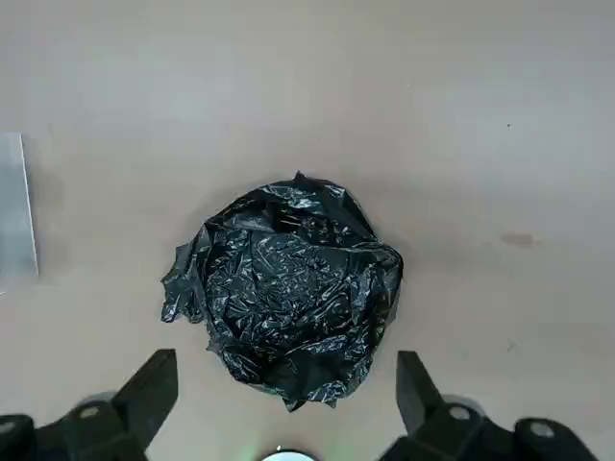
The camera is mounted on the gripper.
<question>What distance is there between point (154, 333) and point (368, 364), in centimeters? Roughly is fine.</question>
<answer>37 centimeters</answer>
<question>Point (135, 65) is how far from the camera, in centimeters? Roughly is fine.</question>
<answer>54 centimeters</answer>
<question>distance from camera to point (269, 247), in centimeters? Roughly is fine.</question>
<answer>61 centimeters</answer>
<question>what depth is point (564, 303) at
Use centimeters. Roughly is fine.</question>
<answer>66 centimeters</answer>
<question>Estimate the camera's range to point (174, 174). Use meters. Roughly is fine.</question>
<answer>0.58 meters</answer>
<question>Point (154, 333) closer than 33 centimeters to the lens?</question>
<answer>Nope</answer>
